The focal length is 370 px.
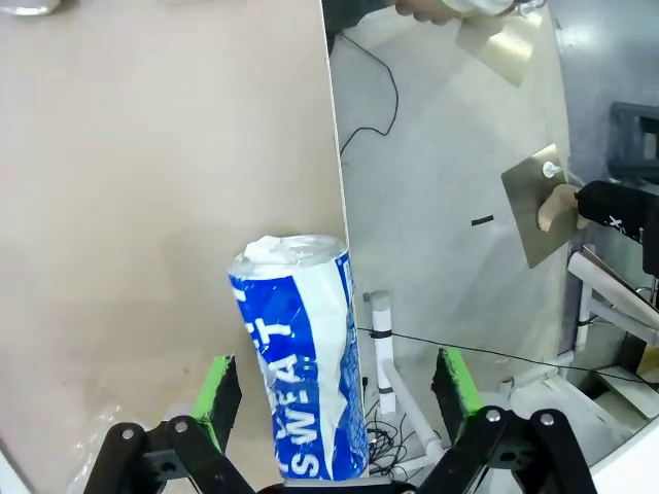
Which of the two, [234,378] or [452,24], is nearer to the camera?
[234,378]

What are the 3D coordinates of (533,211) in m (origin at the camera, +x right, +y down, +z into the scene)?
(0.736, -0.158, 1.198)

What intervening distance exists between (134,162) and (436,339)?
123.3cm

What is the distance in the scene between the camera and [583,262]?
4.062 ft

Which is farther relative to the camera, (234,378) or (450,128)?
(450,128)

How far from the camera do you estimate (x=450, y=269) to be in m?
1.191

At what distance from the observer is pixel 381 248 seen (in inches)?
44.47

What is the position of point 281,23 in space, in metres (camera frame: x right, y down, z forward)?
(-0.023, -0.112, 0.155)

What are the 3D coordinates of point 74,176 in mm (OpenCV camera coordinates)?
(-128, -40, 154)

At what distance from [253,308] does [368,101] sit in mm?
997

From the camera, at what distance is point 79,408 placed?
18.1cm

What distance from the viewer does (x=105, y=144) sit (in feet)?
0.504

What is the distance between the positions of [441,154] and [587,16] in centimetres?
98.7

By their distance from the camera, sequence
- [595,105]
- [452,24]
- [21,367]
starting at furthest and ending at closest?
[595,105] → [452,24] → [21,367]

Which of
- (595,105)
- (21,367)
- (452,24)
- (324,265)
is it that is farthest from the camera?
(595,105)

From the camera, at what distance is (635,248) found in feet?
4.475

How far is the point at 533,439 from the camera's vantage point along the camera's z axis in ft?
0.270

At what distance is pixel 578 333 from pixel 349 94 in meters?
1.395

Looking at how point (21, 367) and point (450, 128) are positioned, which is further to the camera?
point (450, 128)

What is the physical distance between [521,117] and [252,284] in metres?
1.281

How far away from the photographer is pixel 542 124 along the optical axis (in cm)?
112.0

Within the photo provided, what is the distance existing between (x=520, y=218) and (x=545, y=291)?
34.2 centimetres

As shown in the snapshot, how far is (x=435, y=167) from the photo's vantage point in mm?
1095
